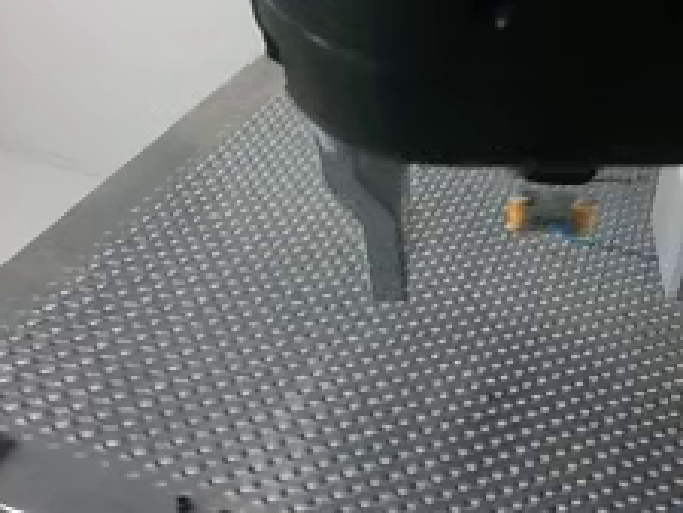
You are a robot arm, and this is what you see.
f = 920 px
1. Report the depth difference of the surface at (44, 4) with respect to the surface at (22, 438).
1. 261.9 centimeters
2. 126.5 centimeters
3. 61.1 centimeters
2
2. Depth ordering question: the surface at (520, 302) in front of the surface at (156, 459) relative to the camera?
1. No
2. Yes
1
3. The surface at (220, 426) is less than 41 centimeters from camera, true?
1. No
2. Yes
1
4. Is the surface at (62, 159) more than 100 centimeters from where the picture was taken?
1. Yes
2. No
1
